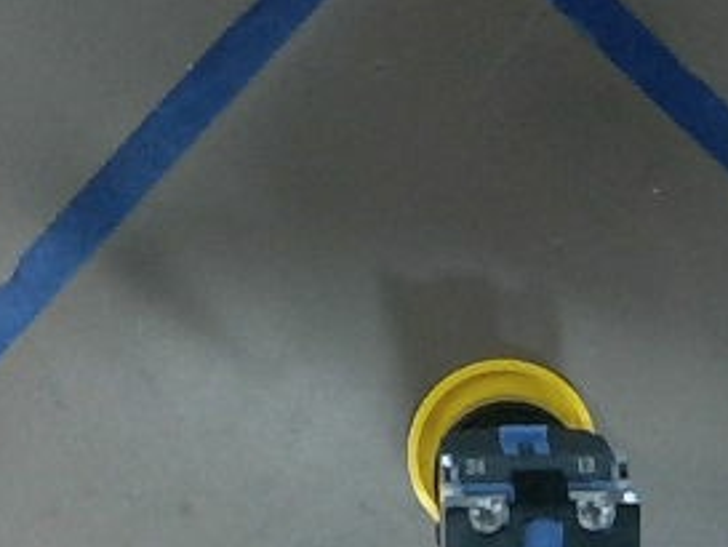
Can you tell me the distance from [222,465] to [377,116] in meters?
0.079

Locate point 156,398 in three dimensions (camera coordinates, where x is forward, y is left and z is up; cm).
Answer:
(25.8, 4.2, -2.5)

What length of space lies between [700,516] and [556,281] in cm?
6.0

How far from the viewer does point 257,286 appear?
0.833 feet

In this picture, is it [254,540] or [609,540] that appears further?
[254,540]

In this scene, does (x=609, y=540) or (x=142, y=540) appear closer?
(x=609, y=540)

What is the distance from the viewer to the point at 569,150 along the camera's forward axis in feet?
0.815

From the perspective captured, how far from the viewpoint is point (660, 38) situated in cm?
24.4

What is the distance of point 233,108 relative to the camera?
0.813ft

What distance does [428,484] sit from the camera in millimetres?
255

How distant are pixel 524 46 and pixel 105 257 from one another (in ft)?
0.308

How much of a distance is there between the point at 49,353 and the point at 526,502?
11.4cm

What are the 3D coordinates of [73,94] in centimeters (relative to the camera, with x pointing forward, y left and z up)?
(24.8, 5.7, 3.5)

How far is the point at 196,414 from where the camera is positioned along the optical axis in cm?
25.8

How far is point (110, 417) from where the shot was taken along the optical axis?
10.18 inches

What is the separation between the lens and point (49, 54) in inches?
9.71

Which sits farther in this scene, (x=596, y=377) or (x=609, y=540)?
(x=596, y=377)

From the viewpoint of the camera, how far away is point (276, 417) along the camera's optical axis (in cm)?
25.8

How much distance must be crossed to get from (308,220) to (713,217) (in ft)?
0.273

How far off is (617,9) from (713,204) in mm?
45

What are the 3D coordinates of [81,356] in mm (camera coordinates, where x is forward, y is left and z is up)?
(257, 57, -16)
